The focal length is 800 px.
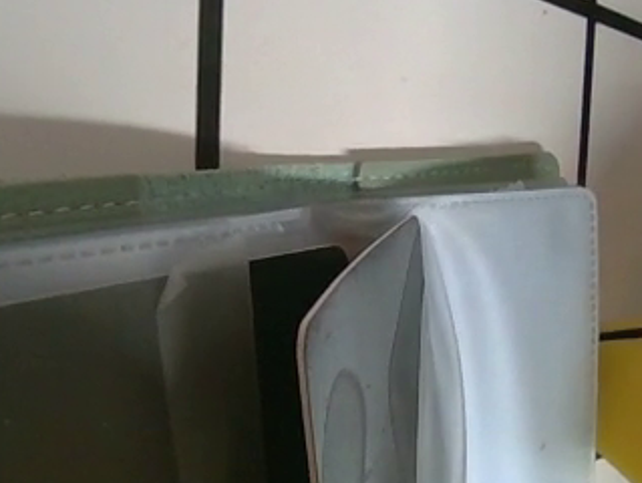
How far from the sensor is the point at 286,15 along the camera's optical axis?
114 millimetres

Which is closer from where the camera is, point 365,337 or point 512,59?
point 365,337

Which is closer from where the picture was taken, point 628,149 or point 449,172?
point 449,172

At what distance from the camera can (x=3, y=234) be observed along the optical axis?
0.282 ft

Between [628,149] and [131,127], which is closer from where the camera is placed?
[131,127]

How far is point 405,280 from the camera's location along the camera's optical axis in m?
0.121

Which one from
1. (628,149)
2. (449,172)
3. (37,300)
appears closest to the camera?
(37,300)

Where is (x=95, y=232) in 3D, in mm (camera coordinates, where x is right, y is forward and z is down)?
(-26, 91, -1)

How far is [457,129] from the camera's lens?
5.60 inches

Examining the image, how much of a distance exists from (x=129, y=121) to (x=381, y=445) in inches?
2.28

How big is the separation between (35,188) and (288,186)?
38 mm

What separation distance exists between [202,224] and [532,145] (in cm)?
8.4

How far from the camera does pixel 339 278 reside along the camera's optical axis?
0.342 feet

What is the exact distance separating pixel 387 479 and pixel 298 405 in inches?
0.78

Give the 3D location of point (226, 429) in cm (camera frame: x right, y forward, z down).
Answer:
(-1.3, 10.5, 2.5)

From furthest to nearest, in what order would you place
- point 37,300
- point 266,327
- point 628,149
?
point 628,149 → point 266,327 → point 37,300

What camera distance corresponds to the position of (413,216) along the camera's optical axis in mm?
122

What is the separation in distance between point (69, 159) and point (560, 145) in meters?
0.110

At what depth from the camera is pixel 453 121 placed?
5.58 inches

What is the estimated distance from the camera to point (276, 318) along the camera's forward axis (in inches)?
4.31

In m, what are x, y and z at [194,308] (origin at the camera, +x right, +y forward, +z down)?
(-0.016, 0.101, 0.009)

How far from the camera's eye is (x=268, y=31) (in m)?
0.111

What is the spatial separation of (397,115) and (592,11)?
68 millimetres
